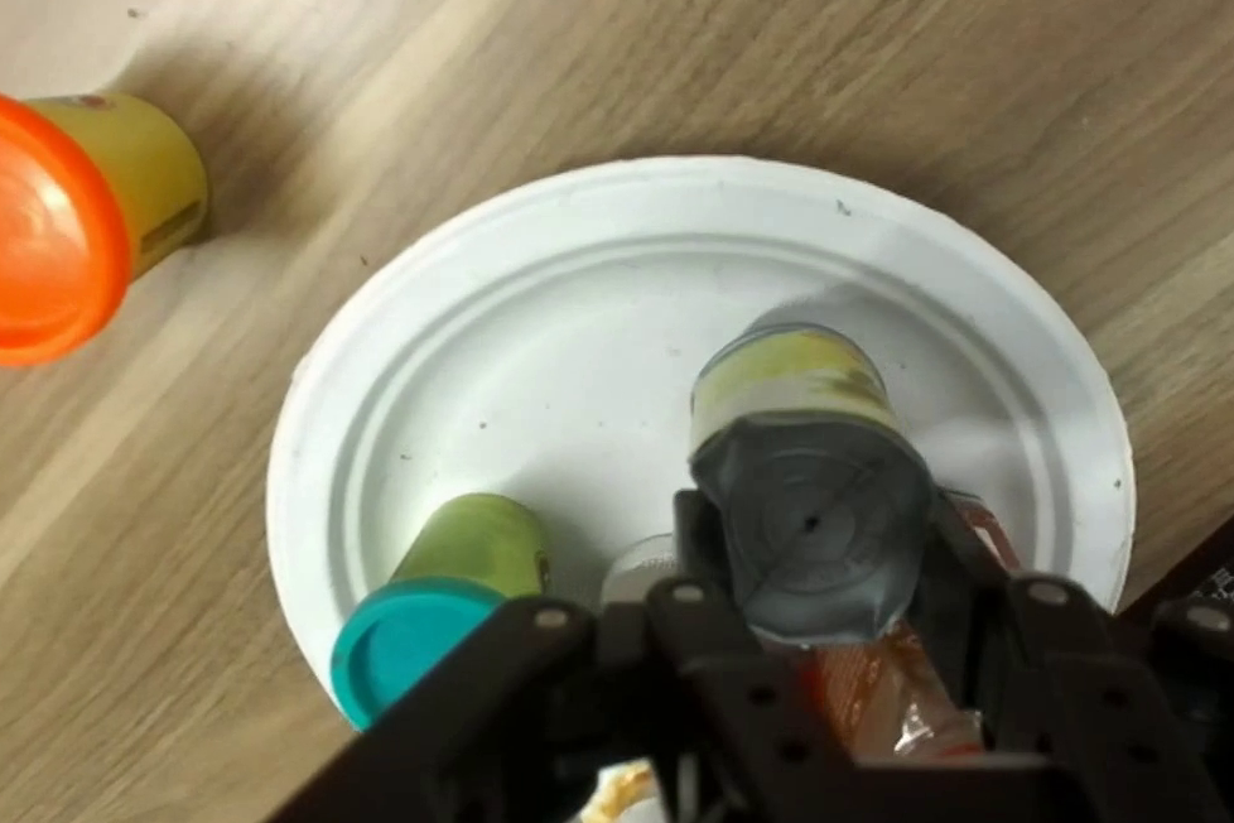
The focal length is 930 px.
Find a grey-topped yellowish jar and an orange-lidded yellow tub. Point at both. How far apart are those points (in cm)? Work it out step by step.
Grey-topped yellowish jar: pixel (818, 495), depth ≈ 15.8 cm
Orange-lidded yellow tub: pixel (25, 222), depth ≈ 17.0 cm
Gap in the image plane ≈ 15.2 cm
Depth gap = 17.0 − 15.8 = 1.2 cm
Straight-line distance = √(gap in the image plane² + depth gap²) = √(15.2² + 1.2²) = 15.2 cm
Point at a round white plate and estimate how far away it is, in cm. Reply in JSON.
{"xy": [567, 370], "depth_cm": 23.3}
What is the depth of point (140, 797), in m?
0.308
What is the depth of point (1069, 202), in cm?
21.2
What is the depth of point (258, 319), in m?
0.231
